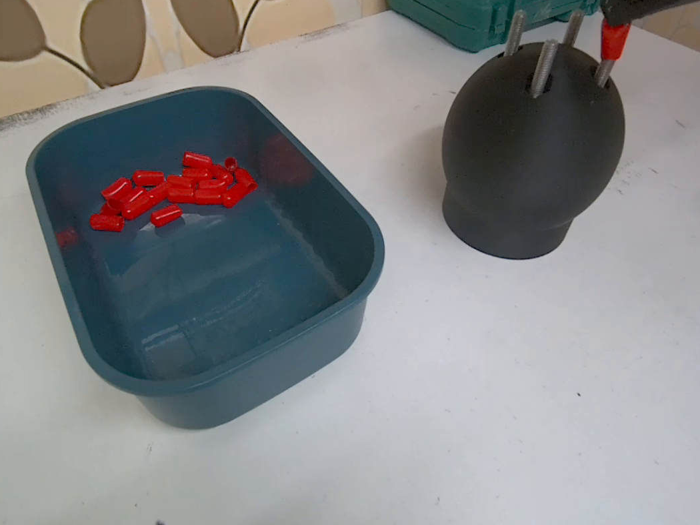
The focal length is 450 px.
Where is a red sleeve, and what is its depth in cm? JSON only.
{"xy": [614, 41], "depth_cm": 26.7}
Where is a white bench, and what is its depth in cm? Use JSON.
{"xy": [465, 421], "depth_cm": 25.5}
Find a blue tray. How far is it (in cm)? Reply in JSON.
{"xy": [259, 378], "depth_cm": 23.0}
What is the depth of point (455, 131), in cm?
31.0
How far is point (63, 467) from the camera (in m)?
0.238
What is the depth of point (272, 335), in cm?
28.9
